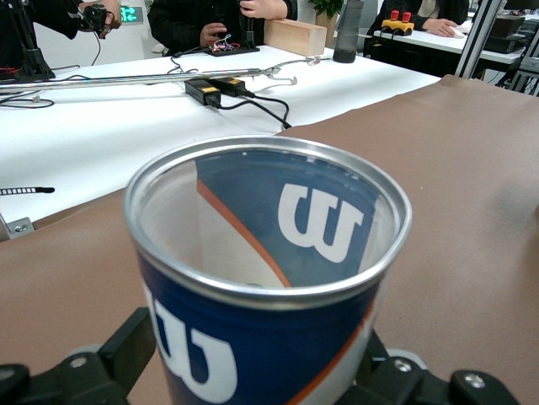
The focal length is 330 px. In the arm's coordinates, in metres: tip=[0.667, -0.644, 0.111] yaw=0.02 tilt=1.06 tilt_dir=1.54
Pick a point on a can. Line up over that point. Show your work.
Can: pixel (260, 337)
Spot straight below the gripper: below the picture
Error right in the picture ≈ 0.003 m
Error up in the picture ≈ -0.050 m (as if seen from straight overhead; perspective puts the point's pixel above the landing spot)
Picture right, in the arm's axes = (cos(yaw), sin(yaw)) = (cos(0.02), sin(0.02)) = (1.000, 0.020)
Picture up, in the arm's axes = (-sin(yaw), cos(yaw)) = (-0.020, 1.000)
Move = error right × picture right + error up × picture up = 0.003 × (1.000, 0.020) + (-0.050) × (-0.020, 1.000) = (0.004, -0.050) m
New position = tip + move = (0.667, -0.644) + (0.004, -0.050) = (0.671, -0.694) m
Length of the move = √(0.004² + (-0.050)²) = 0.050 m
Lined up to begin with (within 0.02 m)? 0.050 ≥ 0.02, so no
